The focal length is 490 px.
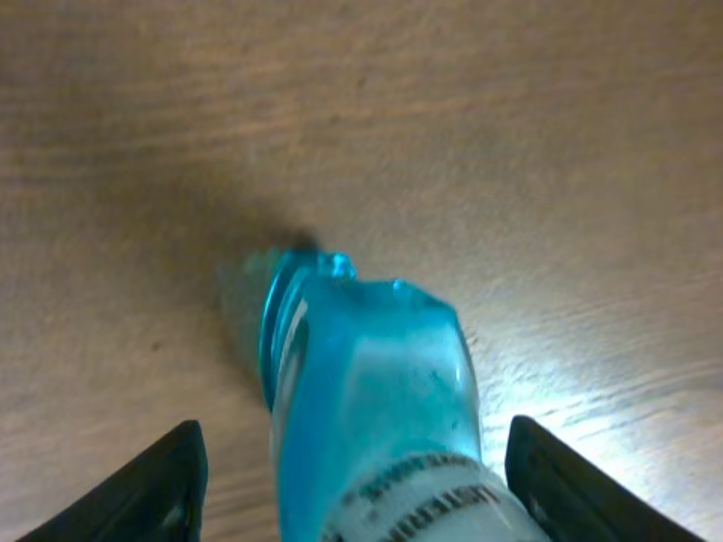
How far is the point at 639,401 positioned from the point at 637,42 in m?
0.187

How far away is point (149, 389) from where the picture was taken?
201mm

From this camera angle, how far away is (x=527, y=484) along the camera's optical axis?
8.4 centimetres

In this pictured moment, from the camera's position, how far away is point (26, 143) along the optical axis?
0.181 m

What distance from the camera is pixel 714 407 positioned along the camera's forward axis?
27.9 centimetres

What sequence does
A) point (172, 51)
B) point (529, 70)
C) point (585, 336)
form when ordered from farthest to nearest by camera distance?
1. point (585, 336)
2. point (529, 70)
3. point (172, 51)

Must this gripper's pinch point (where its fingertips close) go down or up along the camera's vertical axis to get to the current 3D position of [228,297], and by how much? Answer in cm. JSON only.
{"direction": "up", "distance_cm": 2.3}

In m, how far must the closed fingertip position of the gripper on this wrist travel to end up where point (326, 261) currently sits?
0.124

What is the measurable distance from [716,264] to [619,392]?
9.0cm

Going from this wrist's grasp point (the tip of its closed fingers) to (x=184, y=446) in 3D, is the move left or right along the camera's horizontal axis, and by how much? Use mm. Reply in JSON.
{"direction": "left", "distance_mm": 29}

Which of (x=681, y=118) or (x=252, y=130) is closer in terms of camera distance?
(x=252, y=130)

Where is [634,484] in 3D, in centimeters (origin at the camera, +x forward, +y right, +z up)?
(27.0, 15.2, -11.9)

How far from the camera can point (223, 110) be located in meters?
0.198

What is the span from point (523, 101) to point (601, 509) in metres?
0.207

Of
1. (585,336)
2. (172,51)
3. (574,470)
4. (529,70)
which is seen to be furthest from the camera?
(585,336)

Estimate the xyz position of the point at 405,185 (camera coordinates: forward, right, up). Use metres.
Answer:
(0.220, 0.020, 0.038)

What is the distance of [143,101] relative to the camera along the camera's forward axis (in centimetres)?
19.0

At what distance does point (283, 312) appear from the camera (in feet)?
0.675

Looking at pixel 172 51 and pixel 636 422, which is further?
pixel 636 422

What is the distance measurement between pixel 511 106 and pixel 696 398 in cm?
19.7

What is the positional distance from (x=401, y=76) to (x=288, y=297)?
0.356 ft

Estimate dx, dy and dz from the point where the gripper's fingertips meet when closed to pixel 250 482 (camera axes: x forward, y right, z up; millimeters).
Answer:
(120, -48, -60)

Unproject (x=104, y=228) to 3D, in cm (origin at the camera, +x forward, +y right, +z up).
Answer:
(19.1, -10.1, 1.7)

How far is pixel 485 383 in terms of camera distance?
0.788 ft

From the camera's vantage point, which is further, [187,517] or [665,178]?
[665,178]

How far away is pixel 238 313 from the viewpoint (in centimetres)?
20.7
